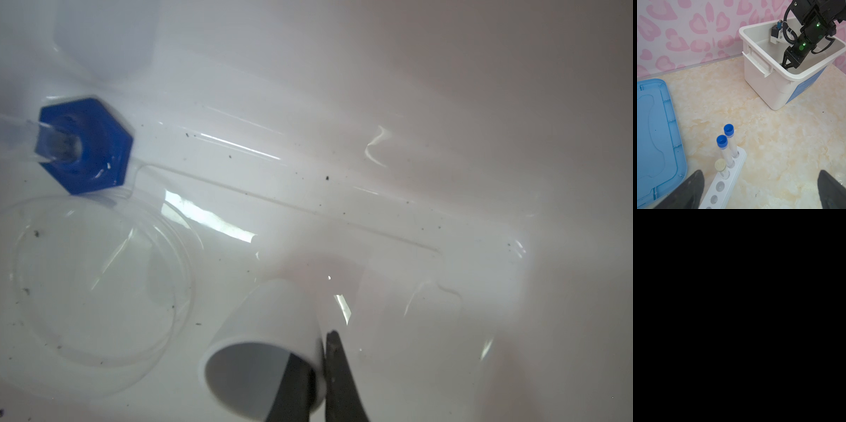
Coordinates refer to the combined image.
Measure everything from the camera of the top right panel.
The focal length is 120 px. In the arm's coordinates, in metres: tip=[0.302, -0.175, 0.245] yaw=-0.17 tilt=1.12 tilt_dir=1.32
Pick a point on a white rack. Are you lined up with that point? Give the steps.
White rack: pixel (722, 187)
Going straight down, the gripper lands at: (741, 196)
Gap right in the image ≈ -0.043 m
Gap up in the image ≈ 0.014 m
Image right, in the arm's axes = (cos(yaw), sin(yaw)) = (cos(-0.17), sin(-0.17)) = (0.986, -0.169)
Image up, in the arm's axes = (-sin(yaw), cos(yaw)) = (0.169, 0.986)
Move = gap right * image right + gap up * image up = -0.043 * (0.986, -0.169) + 0.014 * (0.169, 0.986) = (-0.040, 0.021) m
Goal = tip + move = (0.302, -0.175) + (-0.040, 0.021) = (0.262, -0.154) m
Length of the move = sqrt((-0.040)^2 + 0.021^2) = 0.045 m
Lined up (within 0.02 m)? 0.045 >= 0.02, so no
